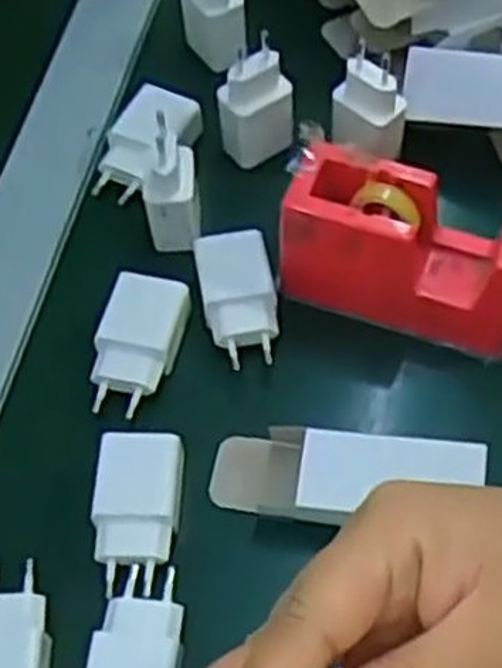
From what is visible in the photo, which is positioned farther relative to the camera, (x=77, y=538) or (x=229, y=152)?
(x=229, y=152)

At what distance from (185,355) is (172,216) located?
80 mm

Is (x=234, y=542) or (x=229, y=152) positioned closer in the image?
(x=234, y=542)

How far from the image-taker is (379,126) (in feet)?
1.857

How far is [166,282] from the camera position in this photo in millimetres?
531

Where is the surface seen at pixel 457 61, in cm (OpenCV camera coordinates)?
(12.0, -15.6, 56.9)

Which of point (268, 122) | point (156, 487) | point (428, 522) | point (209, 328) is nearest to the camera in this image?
point (428, 522)

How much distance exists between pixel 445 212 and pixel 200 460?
237 mm

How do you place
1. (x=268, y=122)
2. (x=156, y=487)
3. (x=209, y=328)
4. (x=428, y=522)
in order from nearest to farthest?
(x=428, y=522) < (x=156, y=487) < (x=209, y=328) < (x=268, y=122)

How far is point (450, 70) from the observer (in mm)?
567

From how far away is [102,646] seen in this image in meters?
0.428

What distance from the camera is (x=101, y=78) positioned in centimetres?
66.2

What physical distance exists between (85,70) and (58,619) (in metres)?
0.371

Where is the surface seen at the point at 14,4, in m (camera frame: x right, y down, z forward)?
(-0.167, -0.233, 0.738)

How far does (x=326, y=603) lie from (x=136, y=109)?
17.17 inches

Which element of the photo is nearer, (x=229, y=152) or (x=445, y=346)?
(x=445, y=346)

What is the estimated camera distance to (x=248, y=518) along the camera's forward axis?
1.599 ft

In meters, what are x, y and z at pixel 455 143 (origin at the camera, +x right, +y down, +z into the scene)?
(0.125, -0.114, 0.591)

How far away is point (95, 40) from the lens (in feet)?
2.224

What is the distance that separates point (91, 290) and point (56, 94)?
0.156 meters

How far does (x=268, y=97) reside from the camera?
580 mm

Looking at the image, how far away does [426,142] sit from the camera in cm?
59.7

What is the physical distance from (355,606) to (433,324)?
326 mm
